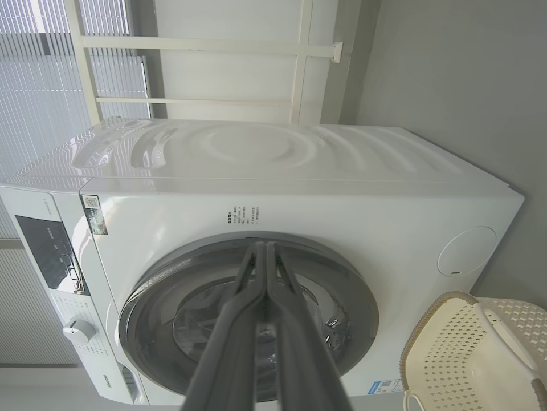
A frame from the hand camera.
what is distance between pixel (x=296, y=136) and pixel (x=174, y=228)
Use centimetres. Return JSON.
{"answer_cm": 36.9}
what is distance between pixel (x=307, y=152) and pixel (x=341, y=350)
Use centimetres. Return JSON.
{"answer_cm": 38.9}
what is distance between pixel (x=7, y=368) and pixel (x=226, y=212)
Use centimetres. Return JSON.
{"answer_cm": 273.2}
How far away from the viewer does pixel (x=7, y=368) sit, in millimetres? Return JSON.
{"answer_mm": 1850}
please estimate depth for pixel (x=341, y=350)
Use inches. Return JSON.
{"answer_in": 20.3}
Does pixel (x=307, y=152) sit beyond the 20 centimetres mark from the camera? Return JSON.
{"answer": true}
